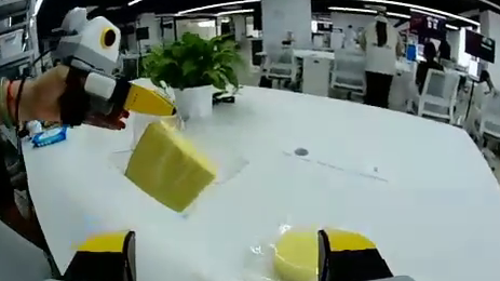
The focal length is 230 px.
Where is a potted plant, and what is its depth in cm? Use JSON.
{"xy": [192, 64], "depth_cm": 74.4}
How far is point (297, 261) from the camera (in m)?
0.265
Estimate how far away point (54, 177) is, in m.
0.532
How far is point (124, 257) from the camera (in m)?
0.079
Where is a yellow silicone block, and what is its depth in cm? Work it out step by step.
Position in the image: (165, 166)
Opposite edges: (138, 142), (197, 194)
Size in the image = √((197 - 138)² + (194 - 142)²) = 79 px
Real size ≈ 8.3 cm
Depth = focal length × real size / size in the image = 230 × 8.3 / 79 = 24.2 cm
